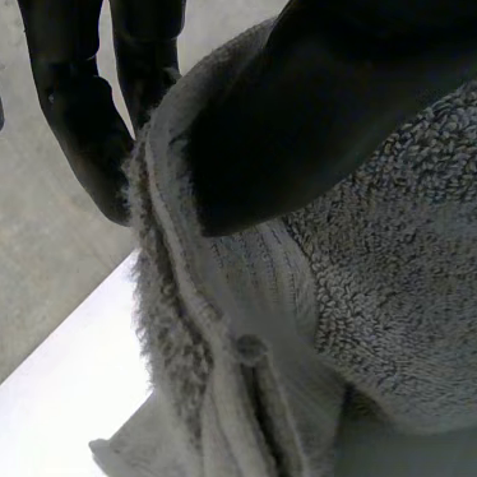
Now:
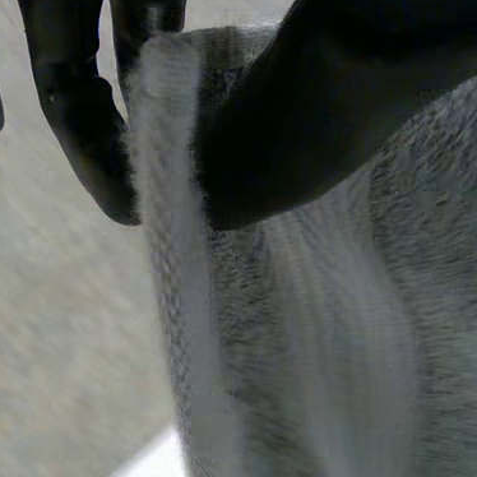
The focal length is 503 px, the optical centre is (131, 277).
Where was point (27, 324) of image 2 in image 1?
out of view
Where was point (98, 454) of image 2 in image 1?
out of view
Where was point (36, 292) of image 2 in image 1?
out of view
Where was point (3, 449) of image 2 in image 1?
out of view
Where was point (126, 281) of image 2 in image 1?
out of view
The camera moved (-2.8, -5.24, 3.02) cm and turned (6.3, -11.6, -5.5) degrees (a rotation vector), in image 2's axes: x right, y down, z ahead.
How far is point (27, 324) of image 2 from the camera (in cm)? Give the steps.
In image 1: out of view, so can't triangulate
Depth by eye ≈ 62.2 cm
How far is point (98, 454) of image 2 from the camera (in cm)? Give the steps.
In image 1: out of view, so can't triangulate
Depth by eye ≈ 64.0 cm
